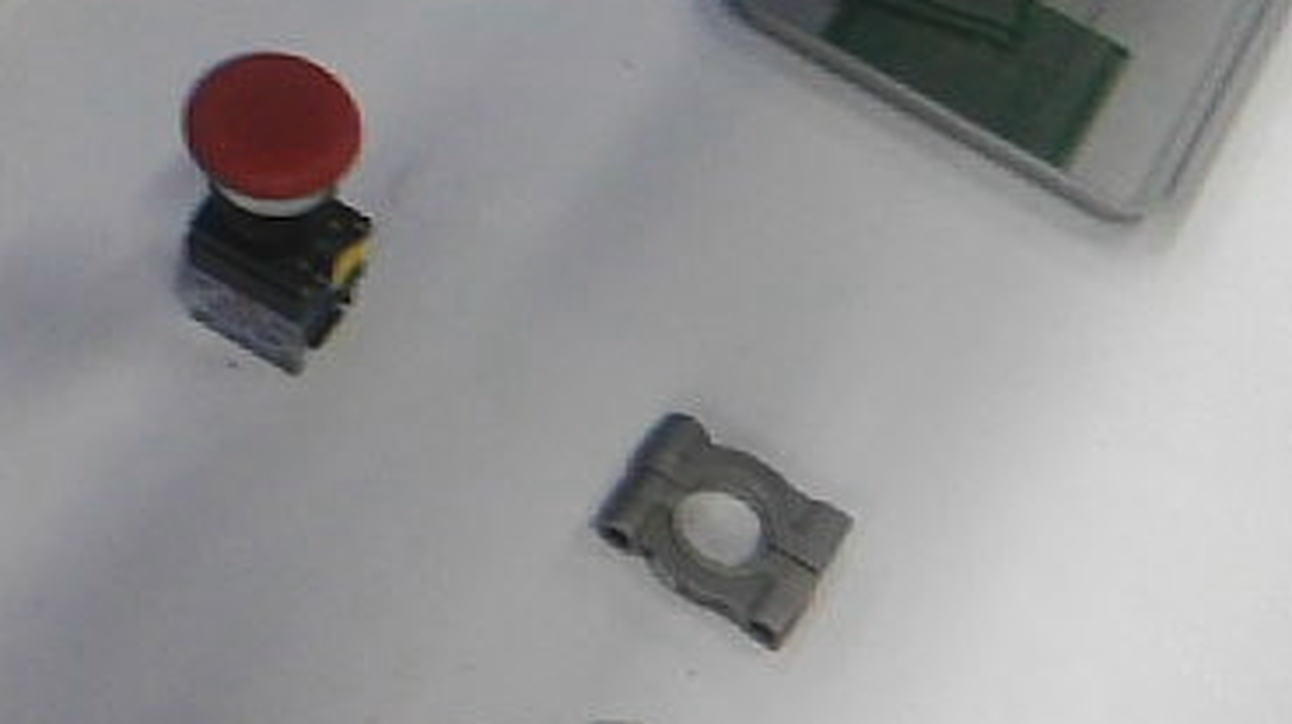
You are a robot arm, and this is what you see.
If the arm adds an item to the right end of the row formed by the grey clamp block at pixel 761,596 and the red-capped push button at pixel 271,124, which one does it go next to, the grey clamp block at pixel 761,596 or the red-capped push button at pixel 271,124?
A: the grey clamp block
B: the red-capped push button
A
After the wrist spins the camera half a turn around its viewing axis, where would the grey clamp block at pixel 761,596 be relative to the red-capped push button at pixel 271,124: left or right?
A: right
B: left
B
